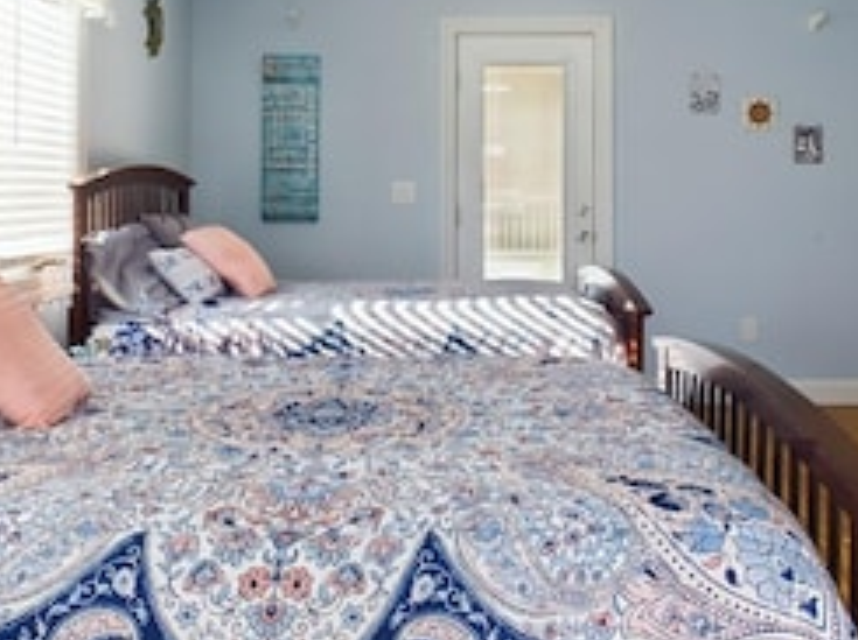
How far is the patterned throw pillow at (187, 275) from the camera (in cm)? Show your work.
Edge pixels: (158, 247), (213, 302)
Real size ≈ 29.8 cm
Apparent size = √((213 - 158)² + (302 - 247)²) = 78 px
Focal length ≈ 1040 px
Distance from the camera = focal length × real size / apparent size = 1040 × 29.8 / 78 = 397.3 cm
